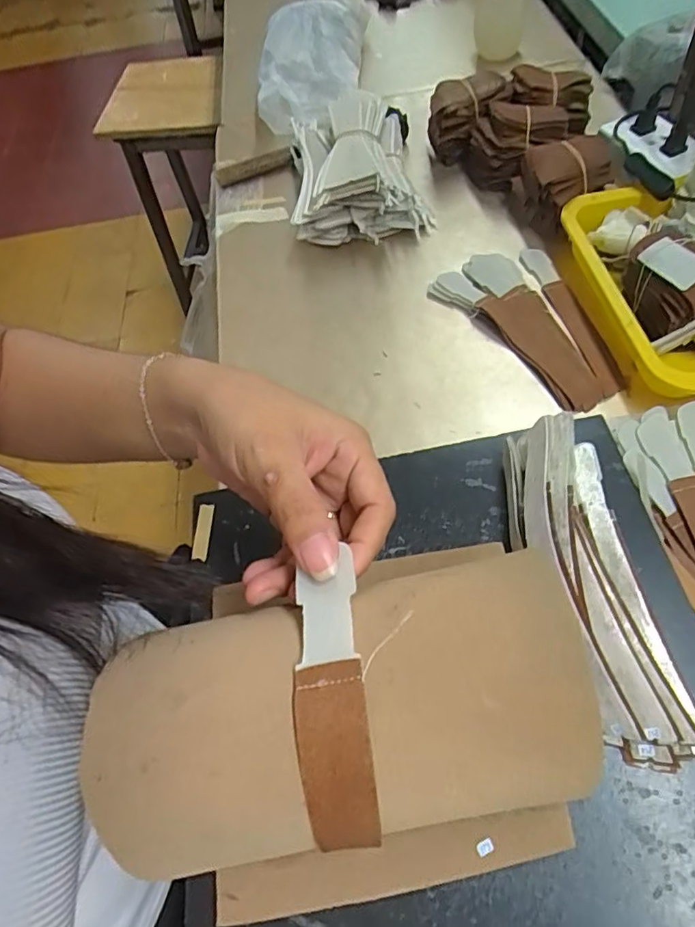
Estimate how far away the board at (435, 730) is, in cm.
20.4
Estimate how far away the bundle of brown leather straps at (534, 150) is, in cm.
61.6
